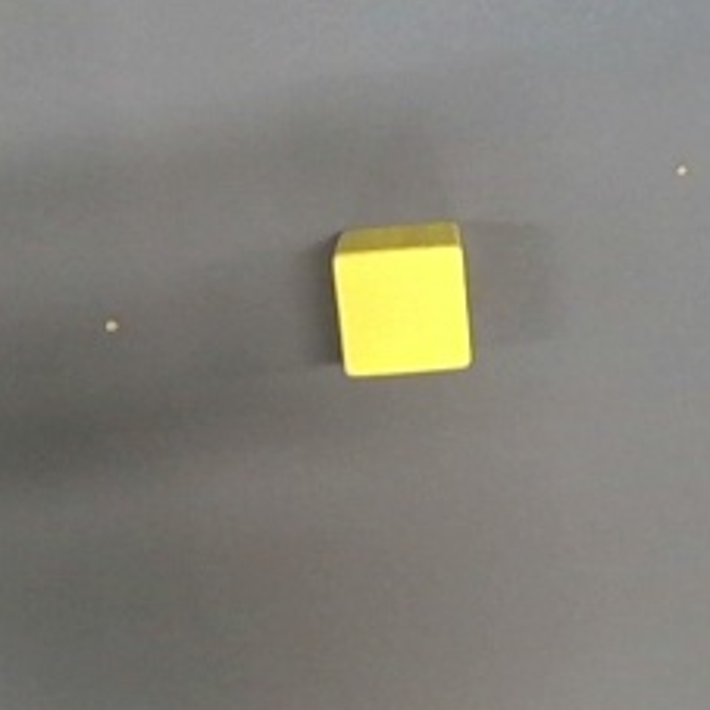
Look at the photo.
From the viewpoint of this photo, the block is 46.4 centimetres away.
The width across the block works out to 5.2 centimetres.
